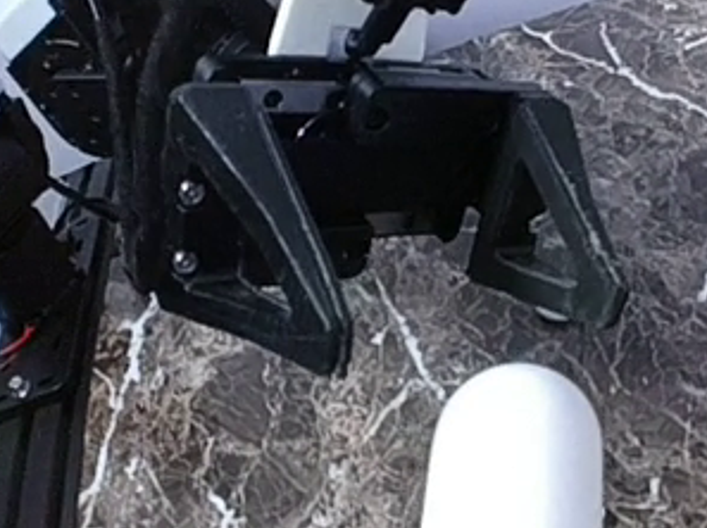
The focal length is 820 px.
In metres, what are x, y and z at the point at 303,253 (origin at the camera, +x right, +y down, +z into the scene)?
(-0.011, -0.002, 0.182)

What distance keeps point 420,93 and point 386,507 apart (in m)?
0.174

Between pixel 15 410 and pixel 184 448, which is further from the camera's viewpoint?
pixel 15 410

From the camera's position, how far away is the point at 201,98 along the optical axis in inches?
7.99

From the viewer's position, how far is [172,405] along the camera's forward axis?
16.68 inches

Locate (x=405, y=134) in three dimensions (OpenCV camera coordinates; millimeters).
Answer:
(15, -39, 242)

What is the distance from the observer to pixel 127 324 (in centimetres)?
49.7

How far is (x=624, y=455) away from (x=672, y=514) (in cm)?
3.4

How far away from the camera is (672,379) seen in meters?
0.321

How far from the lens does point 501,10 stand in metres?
0.693

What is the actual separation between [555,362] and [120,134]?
0.686ft

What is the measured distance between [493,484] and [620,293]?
0.129 m

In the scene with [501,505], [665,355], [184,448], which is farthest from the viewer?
[184,448]

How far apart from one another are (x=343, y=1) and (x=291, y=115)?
0.123 ft

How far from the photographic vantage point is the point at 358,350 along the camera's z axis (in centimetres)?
40.6

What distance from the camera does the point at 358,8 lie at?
0.234 meters

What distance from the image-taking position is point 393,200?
26.4 centimetres

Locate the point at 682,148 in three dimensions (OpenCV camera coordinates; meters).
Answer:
(0.188, -0.067, 0.441)

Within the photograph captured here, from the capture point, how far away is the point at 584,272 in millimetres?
218

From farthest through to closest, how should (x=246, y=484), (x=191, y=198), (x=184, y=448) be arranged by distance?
1. (x=184, y=448)
2. (x=246, y=484)
3. (x=191, y=198)

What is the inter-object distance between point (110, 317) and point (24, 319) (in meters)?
0.060

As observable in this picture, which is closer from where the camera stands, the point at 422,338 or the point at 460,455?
the point at 460,455

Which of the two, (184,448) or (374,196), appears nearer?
(374,196)
